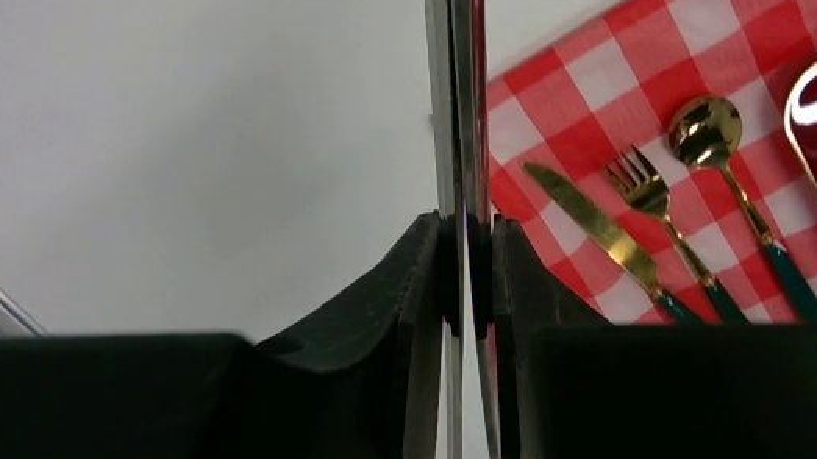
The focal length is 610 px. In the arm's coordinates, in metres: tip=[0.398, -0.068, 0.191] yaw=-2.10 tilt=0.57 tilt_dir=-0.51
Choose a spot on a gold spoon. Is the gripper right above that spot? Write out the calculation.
Gold spoon: at (706, 127)
Spot straight below the gripper: (485, 87)
Gap right in the image ≈ 0.113 m
Gap up in the image ≈ -0.019 m
Image right, in the arm's axes = (cos(yaw), sin(yaw)) = (cos(-2.10), sin(-2.10)) = (-0.505, -0.863)
Image up, in the arm's axes = (-sin(yaw), cos(yaw)) = (0.863, -0.505)
Move = gap right × image right + gap up × image up = 0.113 × (-0.505, -0.863) + (-0.019) × (0.863, -0.505) = (-0.073, -0.088) m
New position = tip + move = (0.398, -0.068) + (-0.073, -0.088) = (0.325, -0.156) m
Length of the move = √((-0.073)² + (-0.088)²) = 0.114 m
Lined up (within 0.02 m)? 0.114 ≥ 0.02, so no
